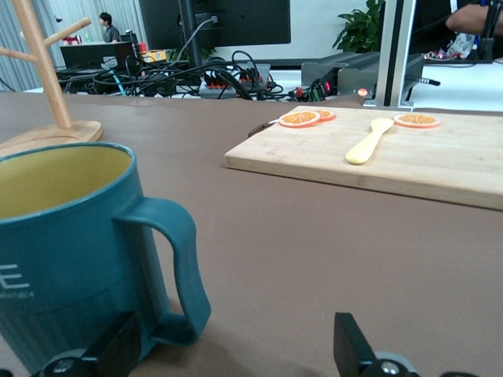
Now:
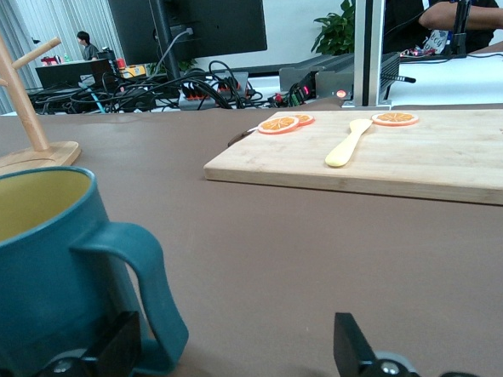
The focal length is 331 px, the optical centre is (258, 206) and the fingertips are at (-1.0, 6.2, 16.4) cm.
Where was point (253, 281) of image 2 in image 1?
[270, 267]
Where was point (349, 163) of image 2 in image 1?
[369, 161]
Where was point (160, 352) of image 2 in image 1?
[184, 325]
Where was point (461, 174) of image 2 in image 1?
[481, 179]
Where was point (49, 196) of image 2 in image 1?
[87, 170]
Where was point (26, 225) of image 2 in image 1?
[69, 196]
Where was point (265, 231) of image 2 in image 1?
[283, 221]
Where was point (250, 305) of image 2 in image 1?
[267, 289]
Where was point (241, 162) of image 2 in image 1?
[261, 152]
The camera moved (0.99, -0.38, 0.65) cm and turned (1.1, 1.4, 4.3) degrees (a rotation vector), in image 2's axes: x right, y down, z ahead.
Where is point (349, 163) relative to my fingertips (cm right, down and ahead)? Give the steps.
Same point in image 1: (369, 161)
Lens distortion: small
Corrected for the turn = (369, 161) rotated by (-1.1, -1.4, -4.3) degrees = (356, 160)
Parallax in x = 356 - 349 = 7 px, too small to triangulate
Depth by eye ≈ 32.8 cm
Right of the camera = (x - centre x) · depth / focal length = (349 - 258) · 32.8 / 331 = 9.0 cm
Down from the camera = (y - centre y) · depth / focal length = (163 - 206) · 32.8 / 331 = -4.3 cm
From the fingertips = (right, down, depth) - fingertips = (9.0, -4.3, 32.8) - (-1.0, 6.2, 16.4) = (10.0, -10.5, 16.4) cm
Between the fingers? no
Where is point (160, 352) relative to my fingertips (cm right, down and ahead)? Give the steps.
Same point in image 1: (184, 325)
Lens distortion: small
Corrected for the turn = (184, 325) rotated by (-1.1, -1.4, -4.3) degrees = (184, 339)
Parallax in x = 184 - 160 = 24 px
Pixels from centre = 184 - 258 = -74 px
Depth = (focal length · move right - pixels from centre · move ahead) / parallax = (331 · 0.99 - (-74) · 0.65) / 24 = (327.69 - (-48.1)) / 24 = 375.79 / 24 = 15.7 cm
Right of the camera = (x - centre x) · depth / focal length = (160 - 258) · 15.7 / 331 = -4.6 cm
Down from the camera = (y - centre y) · depth / focal length = (352 - 206) · 15.7 / 331 = 6.9 cm
From the fingertips = (right, down, depth) - fingertips = (-4.6, 6.9, 15.7) - (-1.0, 6.2, 16.4) = (-3.6, 0.7, -0.7) cm
Between the fingers? maybe
